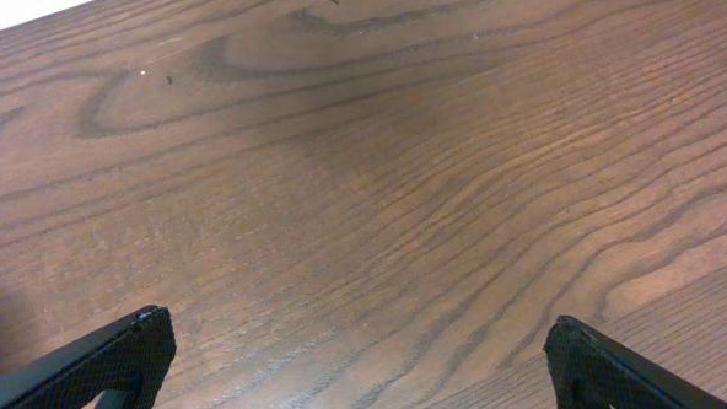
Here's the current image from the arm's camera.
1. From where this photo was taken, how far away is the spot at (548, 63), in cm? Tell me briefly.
29.5 cm, roughly.
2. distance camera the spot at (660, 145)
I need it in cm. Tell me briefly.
Roughly 28.8 cm.
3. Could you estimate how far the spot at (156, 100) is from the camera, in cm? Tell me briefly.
Approximately 27.4 cm.
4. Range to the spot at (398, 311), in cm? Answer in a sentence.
The spot at (398, 311) sits about 25.9 cm away.
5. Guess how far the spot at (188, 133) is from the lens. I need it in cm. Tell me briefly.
27.2 cm.
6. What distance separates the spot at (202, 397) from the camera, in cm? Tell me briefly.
Looks like 24.5 cm.
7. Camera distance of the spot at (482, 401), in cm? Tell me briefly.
25.3 cm, roughly.
